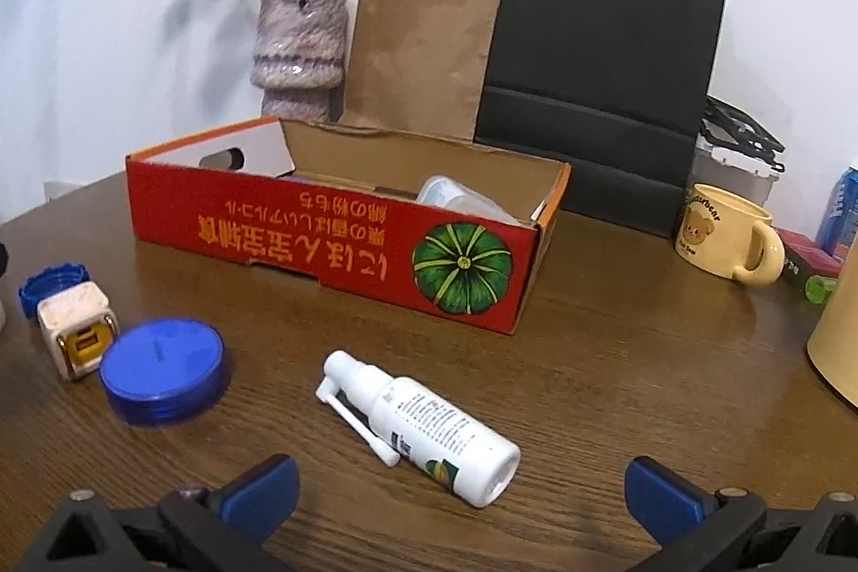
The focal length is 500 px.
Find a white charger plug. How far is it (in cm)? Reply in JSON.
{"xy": [78, 337], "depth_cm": 19.9}
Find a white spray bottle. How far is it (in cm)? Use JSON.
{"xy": [422, 428], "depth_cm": 19.1}
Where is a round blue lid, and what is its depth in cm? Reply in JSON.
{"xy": [164, 371], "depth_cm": 20.1}
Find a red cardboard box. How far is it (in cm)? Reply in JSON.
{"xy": [328, 253], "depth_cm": 31.0}
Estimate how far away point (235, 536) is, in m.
0.070
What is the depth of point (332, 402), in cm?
22.5
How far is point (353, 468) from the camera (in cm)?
20.1
